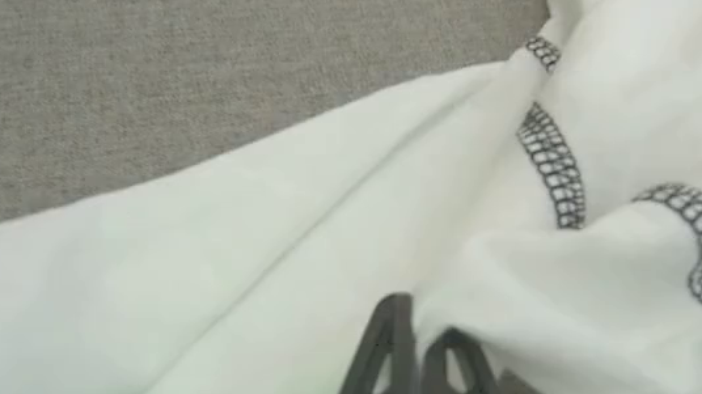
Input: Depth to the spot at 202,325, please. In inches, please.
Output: About 4.9 inches.
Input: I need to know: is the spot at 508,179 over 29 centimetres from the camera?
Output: no
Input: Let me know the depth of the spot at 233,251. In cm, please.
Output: Approximately 13.3 centimetres.
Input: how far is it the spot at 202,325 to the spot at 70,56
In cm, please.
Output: About 8.9 centimetres.
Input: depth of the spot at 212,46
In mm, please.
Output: Approximately 178 millimetres.
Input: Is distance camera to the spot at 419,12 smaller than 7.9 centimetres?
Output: no
